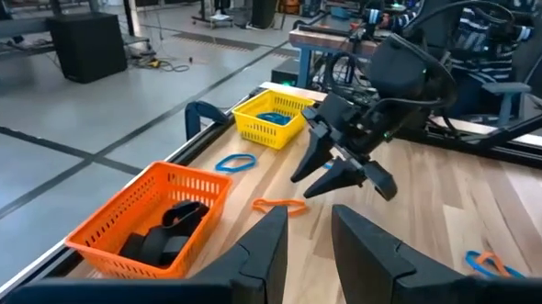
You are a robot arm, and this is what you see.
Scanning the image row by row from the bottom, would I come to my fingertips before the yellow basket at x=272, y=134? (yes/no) Yes
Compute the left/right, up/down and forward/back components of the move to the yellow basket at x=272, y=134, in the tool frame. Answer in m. Left: 0.036 meters, then down: 0.072 meters, then forward: 0.429 meters
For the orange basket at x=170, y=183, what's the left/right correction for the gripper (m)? Left: 0.167 meters
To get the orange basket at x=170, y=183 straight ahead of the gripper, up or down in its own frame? Down
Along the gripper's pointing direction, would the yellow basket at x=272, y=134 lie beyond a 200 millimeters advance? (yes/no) Yes
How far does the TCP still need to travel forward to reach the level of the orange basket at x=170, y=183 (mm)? 273 millimeters
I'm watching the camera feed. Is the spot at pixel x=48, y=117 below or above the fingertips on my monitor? Above
